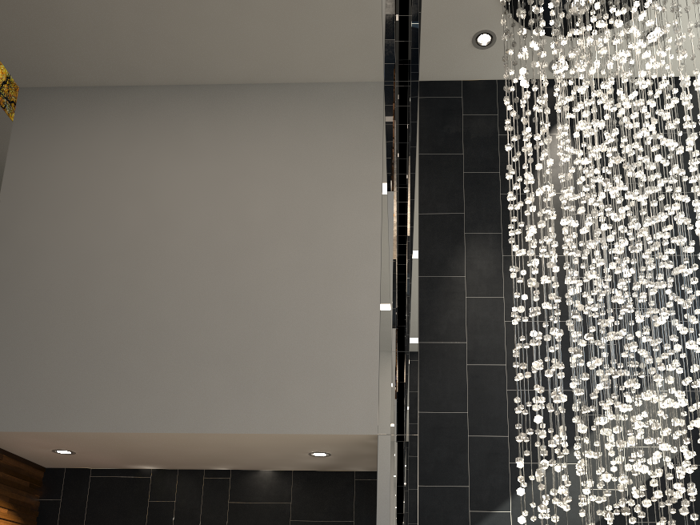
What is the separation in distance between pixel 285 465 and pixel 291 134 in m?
2.83

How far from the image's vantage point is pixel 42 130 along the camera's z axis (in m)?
6.48

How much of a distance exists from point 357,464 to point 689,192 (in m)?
3.51

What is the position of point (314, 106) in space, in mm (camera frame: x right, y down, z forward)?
(-302, -1276, 6406)

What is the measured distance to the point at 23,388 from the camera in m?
5.33

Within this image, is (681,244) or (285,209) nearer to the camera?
(681,244)

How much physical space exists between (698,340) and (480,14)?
3.29 meters

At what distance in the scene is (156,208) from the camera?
603cm

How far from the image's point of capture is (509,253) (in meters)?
5.61

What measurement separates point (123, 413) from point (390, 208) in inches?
105

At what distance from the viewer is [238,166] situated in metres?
6.17

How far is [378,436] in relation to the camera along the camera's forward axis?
4.95m

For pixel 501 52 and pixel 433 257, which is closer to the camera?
pixel 433 257

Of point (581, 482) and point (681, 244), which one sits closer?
point (581, 482)

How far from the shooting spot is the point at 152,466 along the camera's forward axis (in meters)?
6.17

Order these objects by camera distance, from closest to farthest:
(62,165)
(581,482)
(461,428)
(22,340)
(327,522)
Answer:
(581,482) < (461,428) < (22,340) < (327,522) < (62,165)

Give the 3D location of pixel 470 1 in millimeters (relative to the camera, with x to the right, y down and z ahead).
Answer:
(900, -1880, 5760)

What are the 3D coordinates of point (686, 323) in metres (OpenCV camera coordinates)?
(2.55, 0.45, 5.22)

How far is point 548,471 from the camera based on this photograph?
474 centimetres

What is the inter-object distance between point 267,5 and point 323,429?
3228 millimetres

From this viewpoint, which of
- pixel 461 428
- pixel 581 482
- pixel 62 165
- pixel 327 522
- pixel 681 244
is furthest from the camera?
pixel 62 165

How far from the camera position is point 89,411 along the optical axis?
5.20 m

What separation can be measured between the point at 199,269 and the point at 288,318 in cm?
86
